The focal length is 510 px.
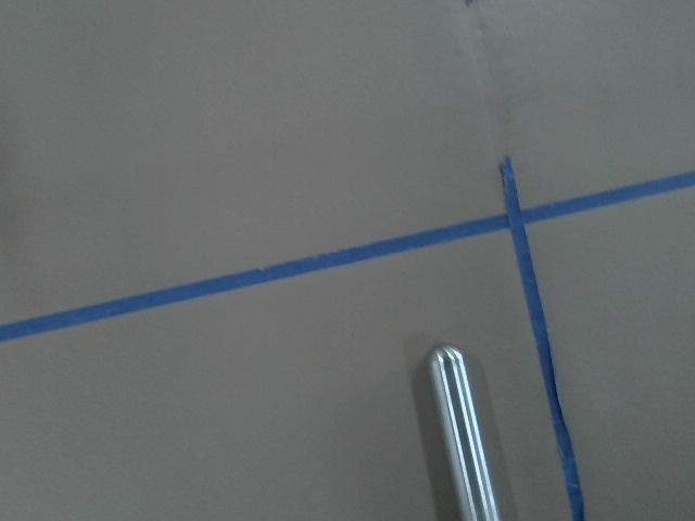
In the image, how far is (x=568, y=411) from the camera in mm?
325

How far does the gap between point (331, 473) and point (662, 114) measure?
31.0 cm

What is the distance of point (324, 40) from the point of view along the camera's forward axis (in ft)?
0.987

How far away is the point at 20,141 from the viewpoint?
0.286 metres

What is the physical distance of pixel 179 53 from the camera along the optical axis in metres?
0.293

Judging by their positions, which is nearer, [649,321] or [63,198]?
[63,198]

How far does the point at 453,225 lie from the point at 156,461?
0.228 m

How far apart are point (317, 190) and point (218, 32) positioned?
108 mm

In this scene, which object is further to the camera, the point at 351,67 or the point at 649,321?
the point at 649,321

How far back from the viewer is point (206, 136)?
29.6 cm

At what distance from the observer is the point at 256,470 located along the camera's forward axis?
0.306 meters

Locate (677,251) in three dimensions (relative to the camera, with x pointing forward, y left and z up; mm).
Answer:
(328, -214, 8)

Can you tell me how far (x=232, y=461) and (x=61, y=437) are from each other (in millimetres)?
100

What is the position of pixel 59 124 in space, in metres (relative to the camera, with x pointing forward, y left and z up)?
(0.288, 0.165, 0.080)

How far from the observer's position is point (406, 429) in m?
0.313

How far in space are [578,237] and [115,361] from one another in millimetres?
293

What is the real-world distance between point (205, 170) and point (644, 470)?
1.115ft

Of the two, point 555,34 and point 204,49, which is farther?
point 555,34

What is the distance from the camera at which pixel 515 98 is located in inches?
12.35

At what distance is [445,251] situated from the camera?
31.3cm

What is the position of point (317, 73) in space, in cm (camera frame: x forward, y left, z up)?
(30.1, 1.8, 11.3)
